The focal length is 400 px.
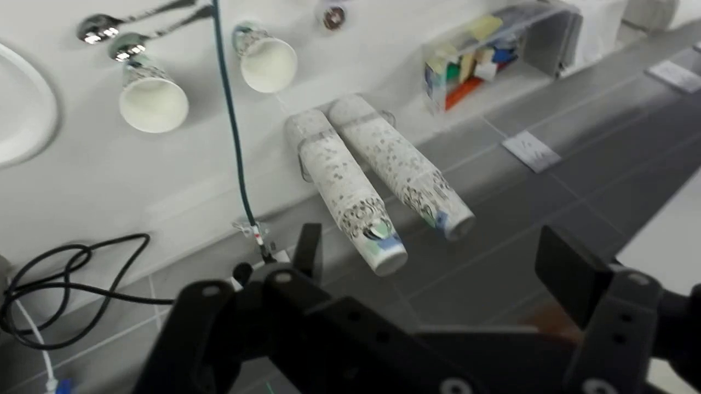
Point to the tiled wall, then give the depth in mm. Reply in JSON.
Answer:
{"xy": [493, 247], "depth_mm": 748}

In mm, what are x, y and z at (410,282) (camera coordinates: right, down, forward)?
(104, 153, 725)

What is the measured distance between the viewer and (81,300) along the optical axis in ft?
2.536

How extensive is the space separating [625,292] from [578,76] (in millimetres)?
1080

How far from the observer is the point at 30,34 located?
1.781 ft

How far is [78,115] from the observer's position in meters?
0.642

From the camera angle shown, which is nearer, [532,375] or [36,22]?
[532,375]

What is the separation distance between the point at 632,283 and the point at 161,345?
124 mm

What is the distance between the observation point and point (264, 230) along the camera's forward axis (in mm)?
716

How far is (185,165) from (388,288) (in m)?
0.464

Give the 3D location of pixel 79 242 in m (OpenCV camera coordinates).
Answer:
(-0.546, 0.088, 0.802)

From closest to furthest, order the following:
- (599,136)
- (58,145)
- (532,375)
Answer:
1. (532,375)
2. (58,145)
3. (599,136)

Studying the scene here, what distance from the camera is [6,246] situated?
2.410 feet

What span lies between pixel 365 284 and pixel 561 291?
608mm

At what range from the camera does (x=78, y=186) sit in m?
0.722

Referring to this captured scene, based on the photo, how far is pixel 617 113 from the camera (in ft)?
2.999

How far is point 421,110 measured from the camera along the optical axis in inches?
38.92

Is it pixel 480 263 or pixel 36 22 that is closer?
pixel 36 22
